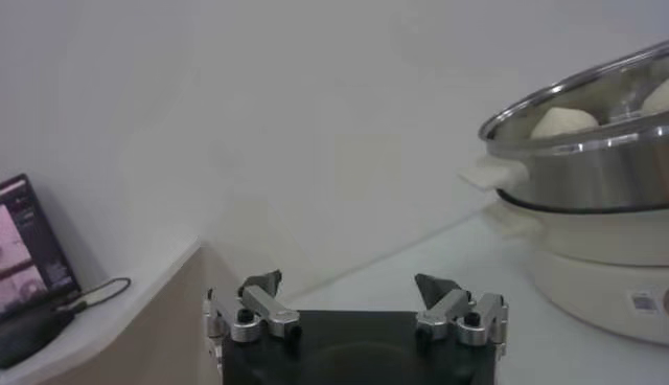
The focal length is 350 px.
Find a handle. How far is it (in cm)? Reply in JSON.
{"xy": [496, 173], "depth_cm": 34.9}
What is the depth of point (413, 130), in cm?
66.9
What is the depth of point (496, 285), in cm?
49.8
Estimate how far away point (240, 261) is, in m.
0.722
